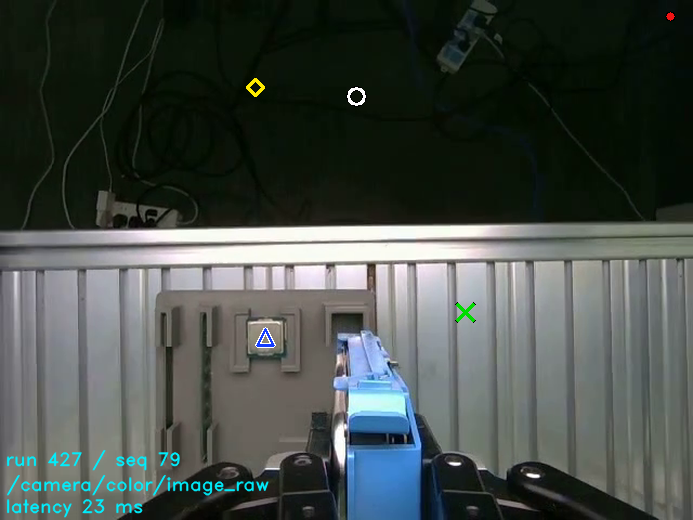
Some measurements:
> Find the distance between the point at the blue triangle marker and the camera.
Judging by eye, the point at the blue triangle marker is 0.395 m from the camera.
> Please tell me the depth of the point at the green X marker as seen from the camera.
The distance between the lens and the point at the green X marker is 0.425 m.
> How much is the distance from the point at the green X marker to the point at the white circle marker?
The direct distance between the point at the green X marker and the point at the white circle marker works out to 0.993 m.
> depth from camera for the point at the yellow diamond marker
The point at the yellow diamond marker appears at a camera distance of 1.243 m.
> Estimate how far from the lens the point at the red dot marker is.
The point at the red dot marker appears at a camera distance of 1.296 m.
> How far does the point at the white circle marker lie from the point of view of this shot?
The z-distance from the camera to the point at the white circle marker is 1.253 m.
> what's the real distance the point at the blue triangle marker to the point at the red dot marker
Measured in 3D, the distance from the point at the blue triangle marker to the point at the red dot marker is 1.620 m.
